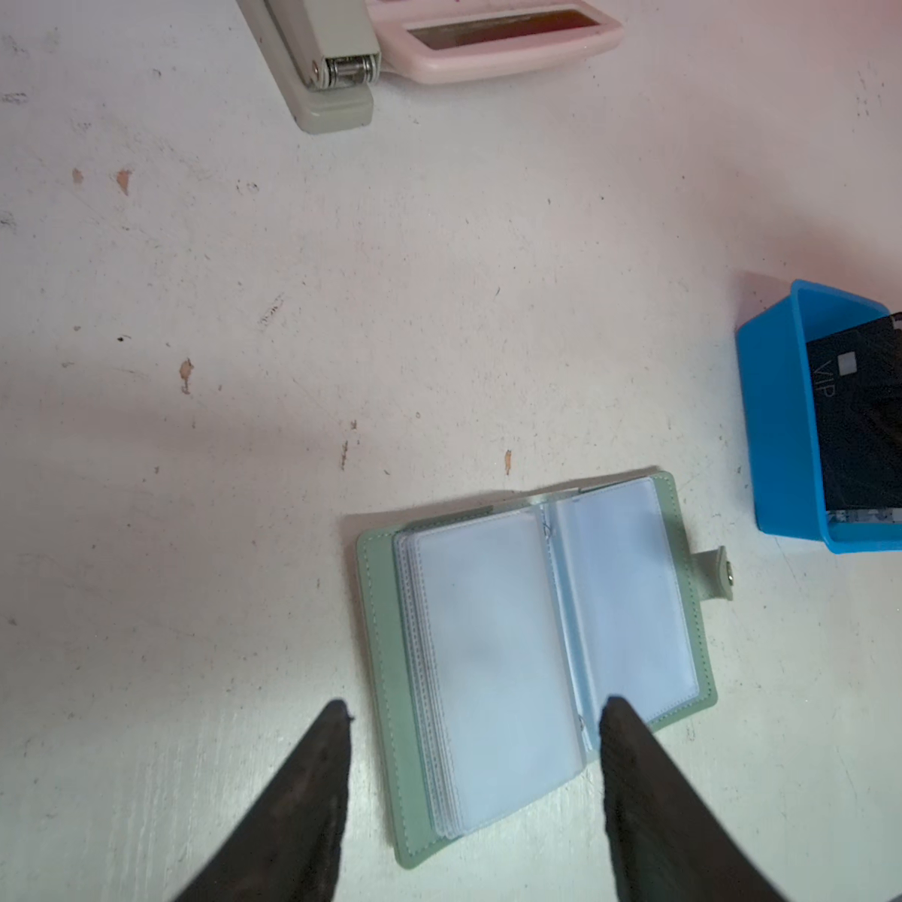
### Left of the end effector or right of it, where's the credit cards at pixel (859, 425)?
right

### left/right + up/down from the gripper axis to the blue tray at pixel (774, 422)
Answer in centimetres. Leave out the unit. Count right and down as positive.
(16.0, 2.3)

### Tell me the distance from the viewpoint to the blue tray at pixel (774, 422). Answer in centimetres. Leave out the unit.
26.8

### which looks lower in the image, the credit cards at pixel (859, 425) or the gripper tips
the gripper tips

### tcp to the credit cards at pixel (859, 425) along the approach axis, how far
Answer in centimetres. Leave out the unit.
17.9

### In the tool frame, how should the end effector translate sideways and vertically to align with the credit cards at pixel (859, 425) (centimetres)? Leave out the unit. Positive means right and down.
(20.5, 2.4)

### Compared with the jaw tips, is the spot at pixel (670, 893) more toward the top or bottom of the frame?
bottom

